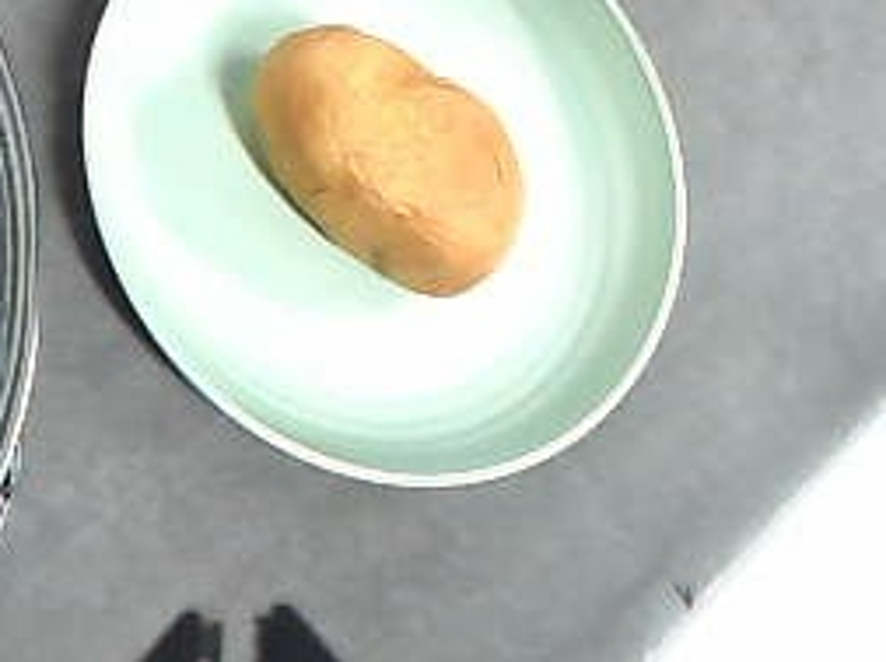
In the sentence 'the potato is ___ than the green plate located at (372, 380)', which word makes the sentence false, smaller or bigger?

bigger

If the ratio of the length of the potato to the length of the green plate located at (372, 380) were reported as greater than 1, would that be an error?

yes

